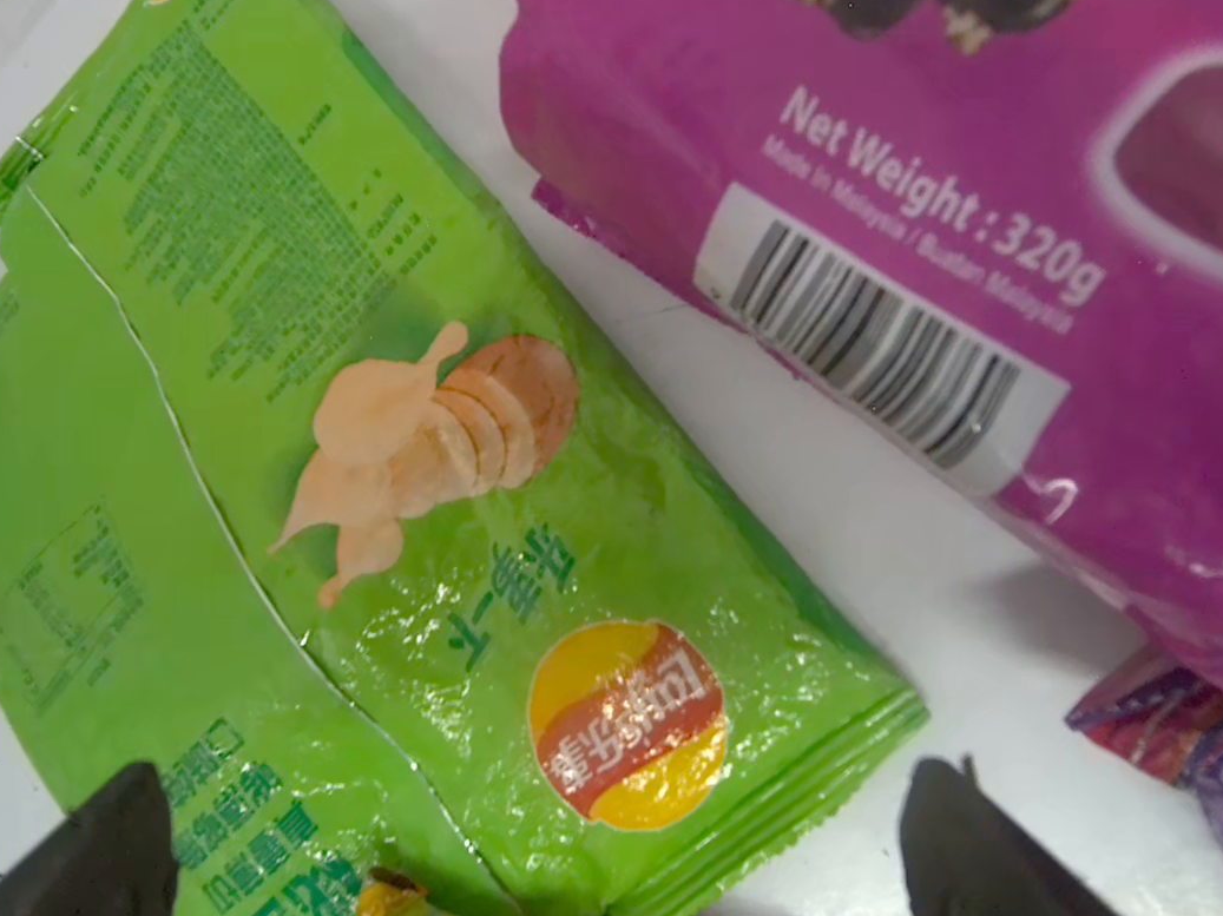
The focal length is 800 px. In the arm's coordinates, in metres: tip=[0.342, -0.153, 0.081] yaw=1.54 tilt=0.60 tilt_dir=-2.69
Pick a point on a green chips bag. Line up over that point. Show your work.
Green chips bag: at (341, 552)
Spot straight below the gripper: (631, 665)
Gap right in the picture: about -0.057 m
Gap up in the picture: about 0.018 m
Picture right, in the arm's axes = (cos(yaw), sin(yaw)) = (cos(1.54), sin(1.54)) = (0.031, 1.000)
Picture up, in the arm's axes = (-sin(yaw), cos(yaw)) = (-1.000, 0.031)
Move = gap right * picture right + gap up * picture up = -0.057 * (0.031, 1.000) + 0.018 * (-1.000, 0.031) = (-0.020, -0.056) m
Target = tip + move = (0.342, -0.153) + (-0.020, -0.056) = (0.322, -0.209) m
Distance to move = sqrt((-0.020)^2 + (-0.056)^2) = 0.059 m
Lined up before moving (within 0.02 m)? 0.059 >= 0.02, so no
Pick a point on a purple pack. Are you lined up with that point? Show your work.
Purple pack: at (1222, 268)
Spot straight below the gripper: (631, 665)
Gap right in the picture: about 0.073 m
Gap up in the picture: about 0.058 m
Picture right, in the arm's axes = (cos(yaw), sin(yaw)) = (cos(1.54), sin(1.54)) = (0.031, 1.000)
Picture up, in the arm's axes = (-sin(yaw), cos(yaw)) = (-1.000, 0.031)
Move = gap right * picture right + gap up * picture up = 0.073 * (0.031, 1.000) + 0.058 * (-1.000, 0.031) = (-0.056, 0.075) m
Target = tip + move = (0.342, -0.153) + (-0.056, 0.075) = (0.286, -0.078) m
Distance to move = sqrt((-0.056)^2 + 0.075^2) = 0.094 m
Lined up (within 0.02 m)? 0.094 >= 0.02, so no
